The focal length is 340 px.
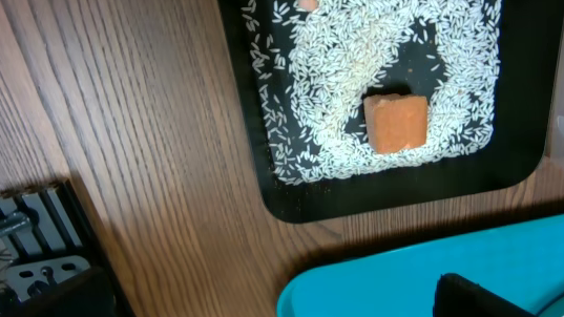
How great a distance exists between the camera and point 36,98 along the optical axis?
0.236m

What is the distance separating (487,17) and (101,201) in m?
0.310

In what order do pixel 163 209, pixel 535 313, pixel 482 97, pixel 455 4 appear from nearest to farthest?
pixel 455 4 → pixel 482 97 → pixel 163 209 → pixel 535 313

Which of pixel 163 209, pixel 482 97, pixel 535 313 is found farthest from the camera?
pixel 535 313

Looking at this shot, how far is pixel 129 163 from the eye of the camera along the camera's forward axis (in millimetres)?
258

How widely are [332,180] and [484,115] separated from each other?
12.0 cm

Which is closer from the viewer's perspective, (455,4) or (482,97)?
(455,4)

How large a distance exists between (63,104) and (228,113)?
117 mm

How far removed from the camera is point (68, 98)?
0.237m

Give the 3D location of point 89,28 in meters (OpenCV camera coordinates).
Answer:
(-0.126, -0.085, 0.221)

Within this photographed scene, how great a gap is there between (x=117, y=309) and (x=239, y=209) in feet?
0.466

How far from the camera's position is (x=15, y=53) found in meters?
0.224

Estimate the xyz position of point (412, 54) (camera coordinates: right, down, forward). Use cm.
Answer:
(8.7, -7.0, 23.2)

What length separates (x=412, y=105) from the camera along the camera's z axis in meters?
0.224

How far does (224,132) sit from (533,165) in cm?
23.5

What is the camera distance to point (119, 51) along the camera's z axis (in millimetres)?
227

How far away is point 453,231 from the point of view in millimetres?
296

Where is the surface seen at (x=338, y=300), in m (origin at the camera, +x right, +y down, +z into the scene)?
(0.053, 0.134, 0.318)

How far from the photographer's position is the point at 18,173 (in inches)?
10.13

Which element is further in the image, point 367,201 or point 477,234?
point 477,234

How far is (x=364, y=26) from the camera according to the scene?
22.4cm

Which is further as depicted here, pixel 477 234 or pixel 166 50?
pixel 477 234

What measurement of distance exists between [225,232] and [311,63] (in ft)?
0.503
